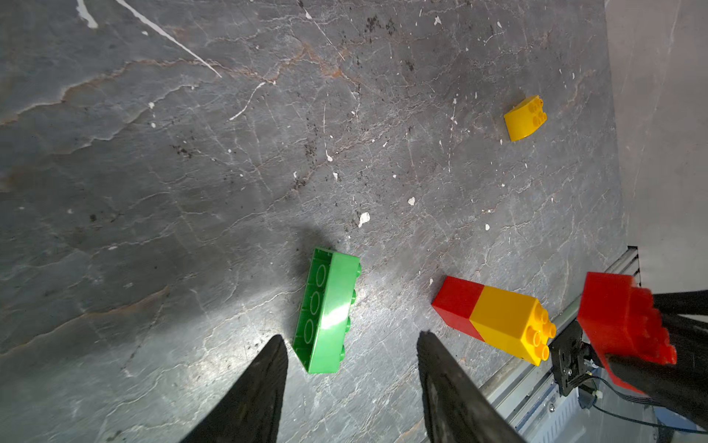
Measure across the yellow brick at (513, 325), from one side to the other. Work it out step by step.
Real size: about 4.1 cm
Edges: (503, 350), (527, 295)
Size in pixels = sqrt((527 - 503)^2 + (350 - 295)^2) = 60 px
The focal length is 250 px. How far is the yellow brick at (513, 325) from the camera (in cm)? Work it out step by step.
Depth = focal length * real size / size in pixels = 250 * 4.1 / 60 = 17.1 cm
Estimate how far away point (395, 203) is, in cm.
20.6
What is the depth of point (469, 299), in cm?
20.3
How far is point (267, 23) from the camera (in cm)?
15.8
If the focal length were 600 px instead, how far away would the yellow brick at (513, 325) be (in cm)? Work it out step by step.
Depth = focal length * real size / size in pixels = 600 * 4.1 / 60 = 41.0 cm
